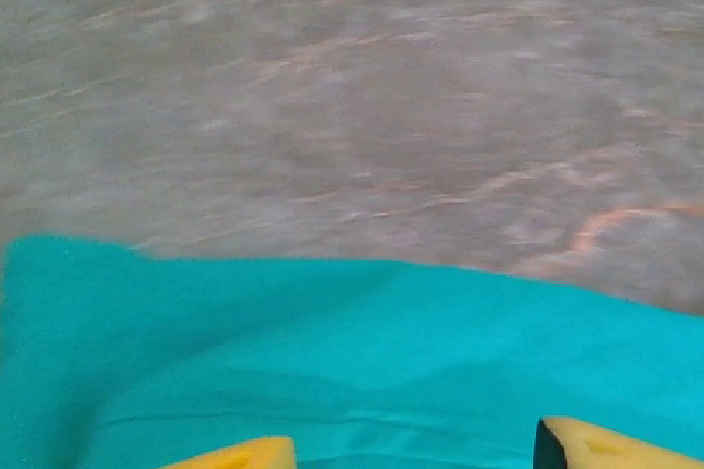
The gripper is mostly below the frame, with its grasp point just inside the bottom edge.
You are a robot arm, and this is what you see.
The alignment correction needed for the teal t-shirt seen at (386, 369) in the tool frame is 0.010 m to the left and 0.055 m down.
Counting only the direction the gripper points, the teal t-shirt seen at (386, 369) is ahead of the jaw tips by 0.089 m.
